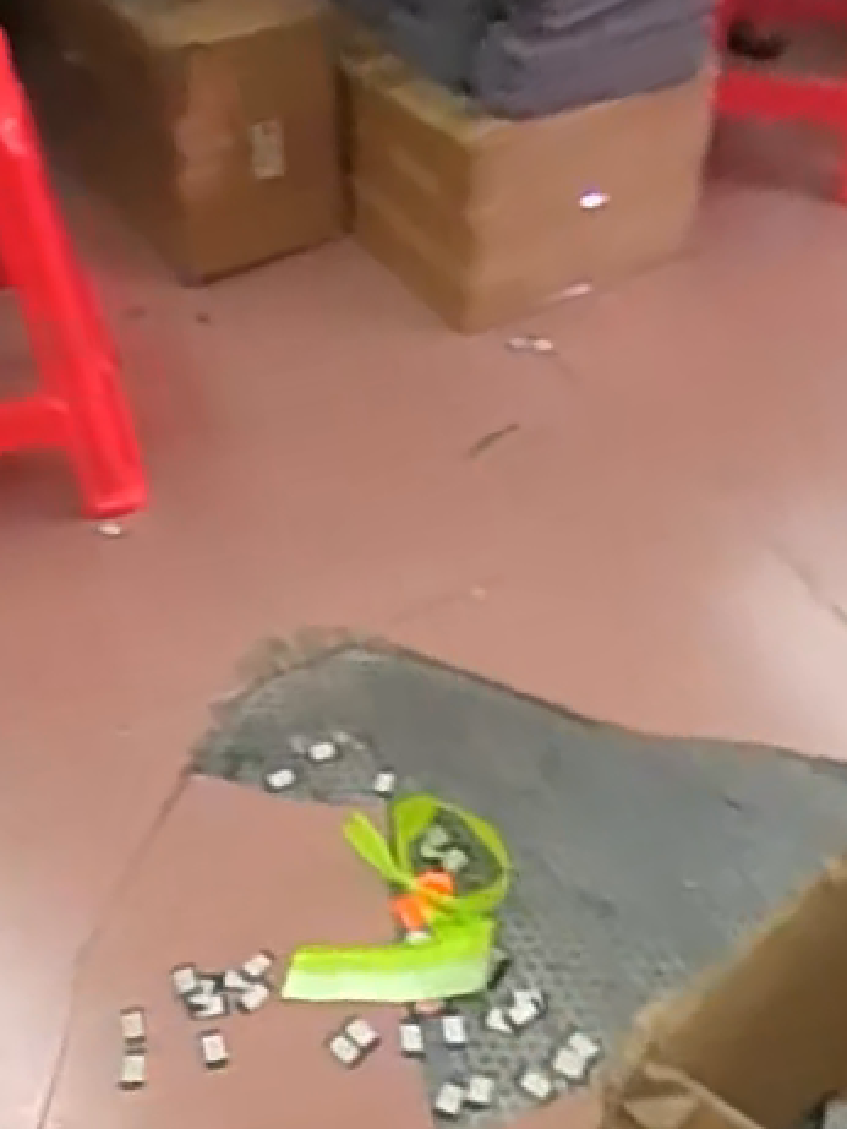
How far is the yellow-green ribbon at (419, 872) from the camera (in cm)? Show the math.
Endpoints: (286, 963), (500, 963)
True size ~ 21.5 cm
Size in the image = 500 - 286 = 214 px
Focal length ~ 1370 px
Distance = focal length * true size / size in the image = 1370 * 21.5 / 214 = 137.6 cm
